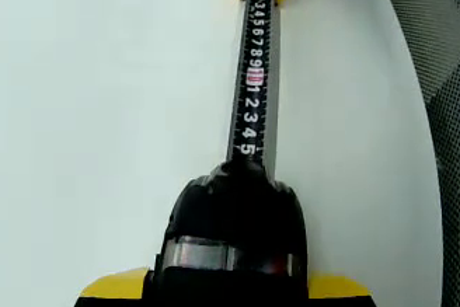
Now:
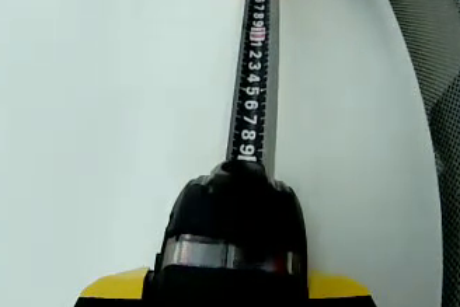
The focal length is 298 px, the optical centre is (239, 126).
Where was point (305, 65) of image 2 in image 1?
[304, 64]
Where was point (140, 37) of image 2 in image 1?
[140, 37]
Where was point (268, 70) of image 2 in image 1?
[268, 70]
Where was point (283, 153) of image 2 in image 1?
[283, 154]
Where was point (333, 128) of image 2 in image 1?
[332, 128]
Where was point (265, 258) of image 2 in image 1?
[265, 260]
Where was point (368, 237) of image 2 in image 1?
[368, 237]
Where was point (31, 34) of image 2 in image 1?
[31, 34]
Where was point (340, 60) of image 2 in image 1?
[340, 60]
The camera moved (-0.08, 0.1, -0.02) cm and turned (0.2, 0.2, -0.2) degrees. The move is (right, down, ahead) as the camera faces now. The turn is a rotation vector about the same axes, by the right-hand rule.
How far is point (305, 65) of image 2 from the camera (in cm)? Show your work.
Match in image 1: (304, 64)
Lens distortion: small
Without the rotation = (304, 64) rotated by (-0.2, -0.2, 0.2) degrees = (303, 65)
Disparity in x = 303 - 305 = -2 px, too small to triangulate
Estimated depth: about 20.7 cm
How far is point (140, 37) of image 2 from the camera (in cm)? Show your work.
Match in image 1: (140, 37)
Lens distortion: too large to triangulate
Estimated depth: about 22.9 cm
